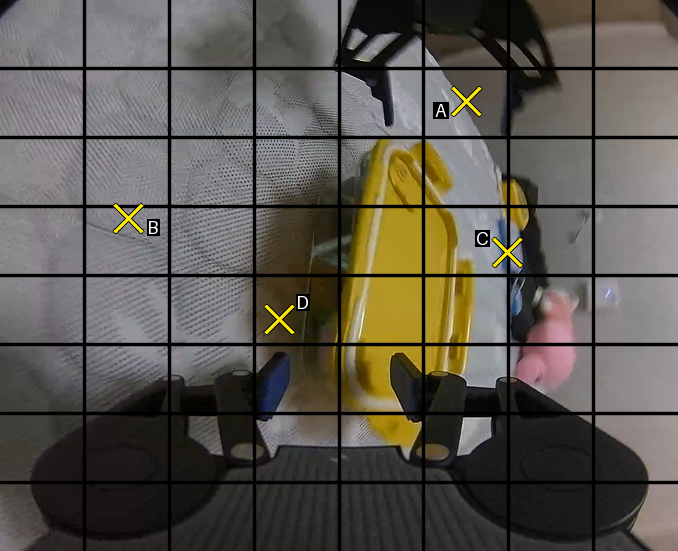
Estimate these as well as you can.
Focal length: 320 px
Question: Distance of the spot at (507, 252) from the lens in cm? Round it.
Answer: 81

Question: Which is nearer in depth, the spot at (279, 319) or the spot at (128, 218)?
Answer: spot at (128, 218)

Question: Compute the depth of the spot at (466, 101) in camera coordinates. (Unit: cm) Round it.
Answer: 174

